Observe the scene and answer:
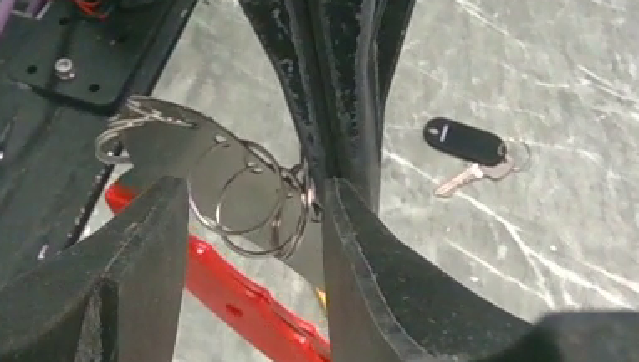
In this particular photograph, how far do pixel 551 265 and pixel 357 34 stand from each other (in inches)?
11.53

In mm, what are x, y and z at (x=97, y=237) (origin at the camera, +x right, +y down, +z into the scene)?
(-34, 8, 110)

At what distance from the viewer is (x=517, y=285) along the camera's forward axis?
39.4 centimetres

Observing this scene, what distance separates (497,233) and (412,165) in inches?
2.37

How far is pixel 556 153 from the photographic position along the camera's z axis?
439 millimetres

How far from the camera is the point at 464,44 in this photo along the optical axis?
0.475m

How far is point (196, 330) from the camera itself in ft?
1.194

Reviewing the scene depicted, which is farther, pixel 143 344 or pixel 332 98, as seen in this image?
pixel 332 98

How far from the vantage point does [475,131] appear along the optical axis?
1.436 ft

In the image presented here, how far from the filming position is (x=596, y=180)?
17.05 inches

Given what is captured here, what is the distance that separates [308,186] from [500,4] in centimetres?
37.0

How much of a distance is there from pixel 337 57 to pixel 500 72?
341 millimetres

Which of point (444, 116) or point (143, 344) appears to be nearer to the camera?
point (143, 344)

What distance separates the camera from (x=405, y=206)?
411 millimetres

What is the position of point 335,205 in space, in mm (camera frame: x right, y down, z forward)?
(3, 4, 126)

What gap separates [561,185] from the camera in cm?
42.9

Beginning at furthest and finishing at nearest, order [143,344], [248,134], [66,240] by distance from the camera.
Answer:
[248,134] → [66,240] → [143,344]

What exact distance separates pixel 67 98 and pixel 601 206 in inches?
12.30

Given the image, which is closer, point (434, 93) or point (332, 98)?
point (332, 98)

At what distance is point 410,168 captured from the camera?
16.65 inches

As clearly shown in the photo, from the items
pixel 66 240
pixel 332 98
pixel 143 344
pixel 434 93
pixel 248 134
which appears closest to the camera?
pixel 143 344

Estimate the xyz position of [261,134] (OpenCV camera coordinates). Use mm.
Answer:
(-34, -28, 424)

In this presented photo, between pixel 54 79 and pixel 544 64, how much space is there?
1.007 ft
